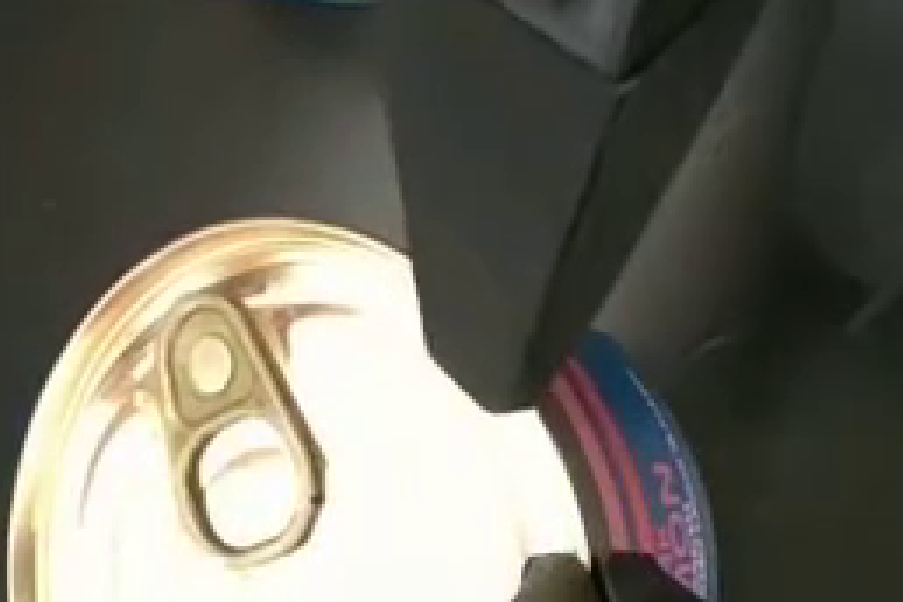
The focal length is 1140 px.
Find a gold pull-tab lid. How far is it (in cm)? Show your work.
Pixel: (225, 386)
Edges: (190, 300), (275, 556)
Size in the image = √((275 - 190)² + (556 - 300)²) = 270 px
Physical size ≈ 2.7 cm
Depth = focal length × physical size / size in the image = 1140 × 2.7 / 270 = 11.4 cm
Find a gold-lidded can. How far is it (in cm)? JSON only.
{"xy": [288, 512], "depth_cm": 11.2}
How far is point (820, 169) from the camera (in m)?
0.129
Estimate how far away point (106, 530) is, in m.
0.117
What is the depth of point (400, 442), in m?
0.109
